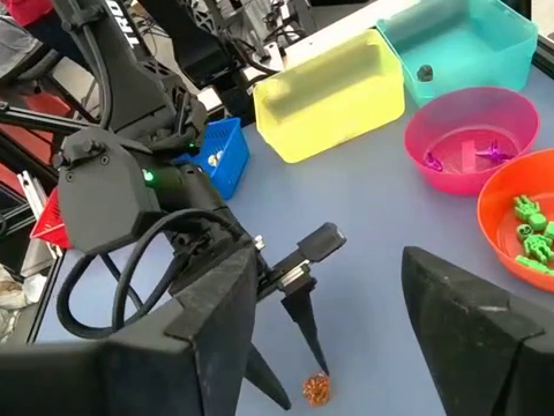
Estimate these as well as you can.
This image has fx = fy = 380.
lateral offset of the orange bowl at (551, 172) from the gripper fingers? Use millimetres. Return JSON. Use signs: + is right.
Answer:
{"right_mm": 206}
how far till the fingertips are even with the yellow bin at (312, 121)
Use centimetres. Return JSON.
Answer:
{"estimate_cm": 35.9}
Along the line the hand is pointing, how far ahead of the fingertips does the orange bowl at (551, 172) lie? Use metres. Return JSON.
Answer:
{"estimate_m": 0.205}
